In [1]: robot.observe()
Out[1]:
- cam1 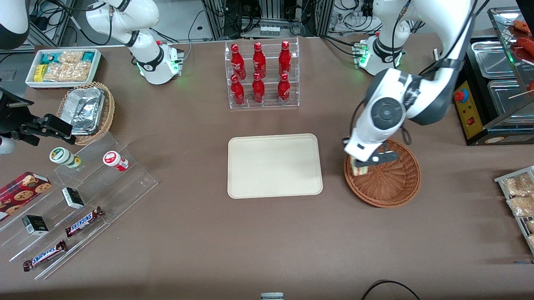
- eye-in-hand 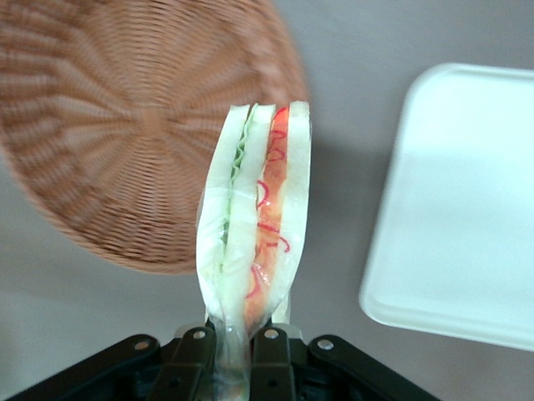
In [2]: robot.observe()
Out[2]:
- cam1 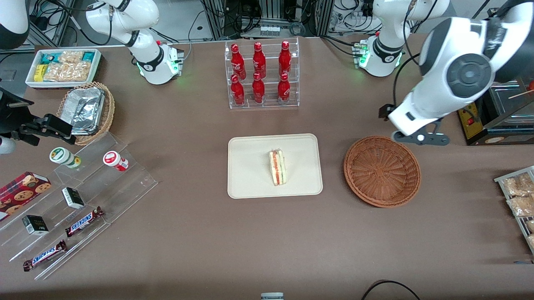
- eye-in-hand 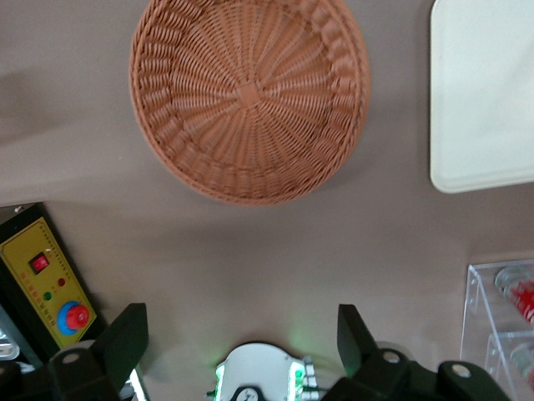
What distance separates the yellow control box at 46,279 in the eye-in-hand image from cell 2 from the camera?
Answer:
0.535 meters
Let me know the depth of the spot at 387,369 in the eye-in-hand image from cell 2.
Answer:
0.098 meters
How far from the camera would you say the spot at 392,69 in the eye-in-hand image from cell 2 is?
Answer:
0.413 meters
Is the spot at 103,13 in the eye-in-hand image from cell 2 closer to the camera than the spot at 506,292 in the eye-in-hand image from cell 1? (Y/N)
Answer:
N
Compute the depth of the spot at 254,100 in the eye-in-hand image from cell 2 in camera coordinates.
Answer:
0.434 meters
